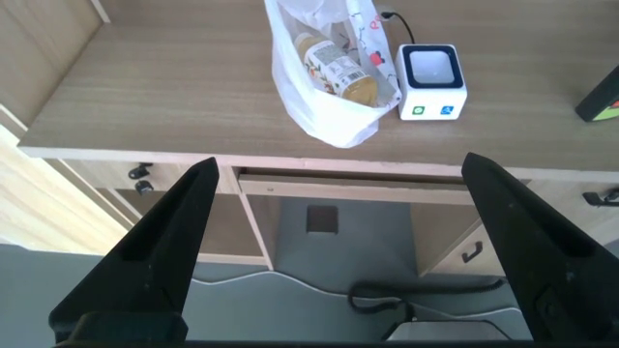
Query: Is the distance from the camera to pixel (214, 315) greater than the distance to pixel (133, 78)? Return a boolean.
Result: True
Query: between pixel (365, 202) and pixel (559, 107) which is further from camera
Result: Pixel (365, 202)
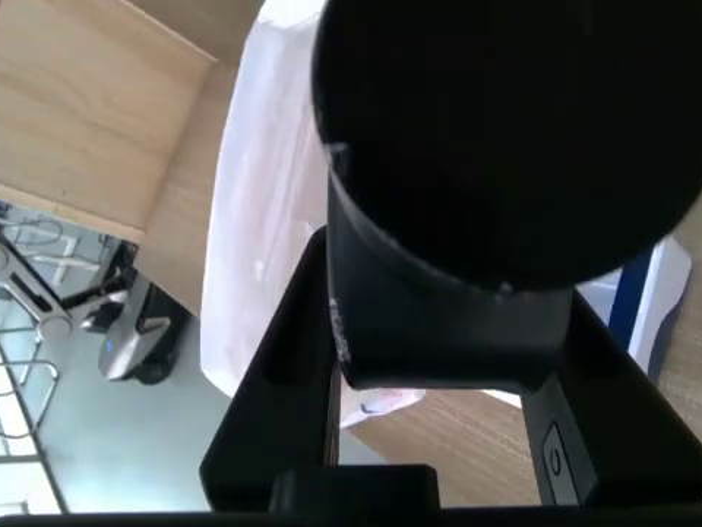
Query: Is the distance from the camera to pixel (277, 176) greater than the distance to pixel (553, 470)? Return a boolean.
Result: True
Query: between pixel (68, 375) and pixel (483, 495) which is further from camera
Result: Pixel (68, 375)
